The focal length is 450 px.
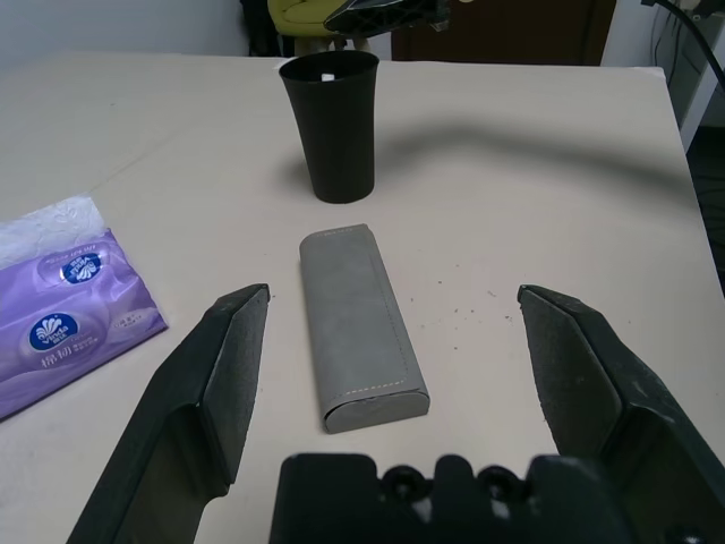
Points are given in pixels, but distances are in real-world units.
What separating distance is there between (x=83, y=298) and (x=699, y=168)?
214.1cm

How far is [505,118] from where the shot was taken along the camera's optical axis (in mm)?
511

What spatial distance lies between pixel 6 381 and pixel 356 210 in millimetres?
274

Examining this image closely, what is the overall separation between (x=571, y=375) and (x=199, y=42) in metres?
2.05

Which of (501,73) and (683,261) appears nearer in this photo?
(683,261)

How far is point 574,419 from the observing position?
91 mm

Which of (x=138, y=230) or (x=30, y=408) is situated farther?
(x=138, y=230)

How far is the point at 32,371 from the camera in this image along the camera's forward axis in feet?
0.85

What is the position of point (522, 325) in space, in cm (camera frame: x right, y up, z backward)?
(10.1, -3.3, -28.1)

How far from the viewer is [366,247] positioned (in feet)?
1.03

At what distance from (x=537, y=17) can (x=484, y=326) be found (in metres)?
2.05

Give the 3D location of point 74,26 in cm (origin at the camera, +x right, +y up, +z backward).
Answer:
(-88.0, 75.6, -134.8)

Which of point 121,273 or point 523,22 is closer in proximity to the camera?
point 121,273

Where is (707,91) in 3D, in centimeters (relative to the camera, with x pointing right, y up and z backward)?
(123.9, 65.7, -158.8)

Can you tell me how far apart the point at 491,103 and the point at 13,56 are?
1375 millimetres

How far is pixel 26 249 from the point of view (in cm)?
27.0

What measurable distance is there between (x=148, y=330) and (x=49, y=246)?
3.11 inches

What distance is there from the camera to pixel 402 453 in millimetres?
226

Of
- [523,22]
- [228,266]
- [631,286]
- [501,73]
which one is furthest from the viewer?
[523,22]

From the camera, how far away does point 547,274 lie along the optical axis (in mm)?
312

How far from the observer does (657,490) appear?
73 mm

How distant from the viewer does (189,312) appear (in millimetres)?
322

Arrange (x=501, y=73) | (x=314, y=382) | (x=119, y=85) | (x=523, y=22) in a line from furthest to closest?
(x=523, y=22) → (x=119, y=85) → (x=501, y=73) → (x=314, y=382)
